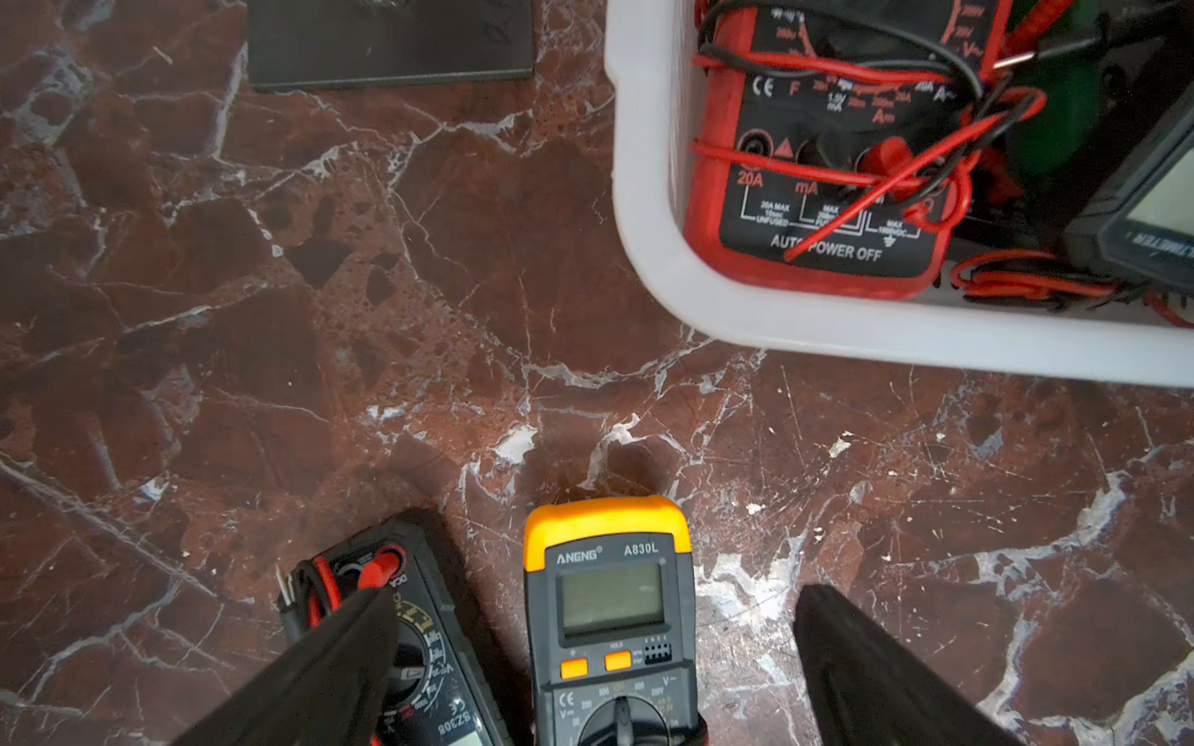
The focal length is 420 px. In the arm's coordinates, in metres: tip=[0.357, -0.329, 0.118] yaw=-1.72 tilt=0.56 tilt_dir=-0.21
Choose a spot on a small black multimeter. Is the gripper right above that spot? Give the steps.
Small black multimeter: at (607, 550)
Where the gripper would land: (587, 524)
Error right in the image ≈ 0.008 m
Error up in the image ≈ -0.010 m
Image right, in the arm's axes = (cos(yaw), sin(yaw)) = (cos(-1.72), sin(-1.72)) = (-0.149, -0.989)
Image up, in the arm's axes = (-sin(yaw), cos(yaw)) = (0.989, -0.149)
Move = error right × image right + error up × image up = 0.008 × (-0.149, -0.989) + (-0.010) × (0.989, -0.149) = (-0.011, -0.006) m
New position = tip + move = (0.357, -0.329) + (-0.011, -0.006) = (0.346, -0.335) m
Length of the move = √((-0.011)² + (-0.006)²) = 0.013 m
Lined up (within 0.02 m)? 0.013 < 0.02, so yes
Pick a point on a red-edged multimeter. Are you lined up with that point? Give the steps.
Red-edged multimeter: at (814, 120)
Where the gripper would land: (587, 524)
Error right in the image ≈ 0.070 m
Error up in the image ≈ 0.126 m
Image right, in the arm's axes = (cos(yaw), sin(yaw)) = (cos(-1.72), sin(-1.72)) = (-0.149, -0.989)
Image up, in the arm's axes = (-sin(yaw), cos(yaw)) = (0.989, -0.149)
Move = error right × image right + error up × image up = 0.070 × (-0.149, -0.989) + 0.126 × (0.989, -0.149) = (0.114, -0.088) m
New position = tip + move = (0.357, -0.329) + (0.114, -0.088) = (0.471, -0.417) m
Length of the move = √(0.114² + (-0.088)²) = 0.144 m
Lined up (within 0.02 m)? 0.144 ≥ 0.02, so no
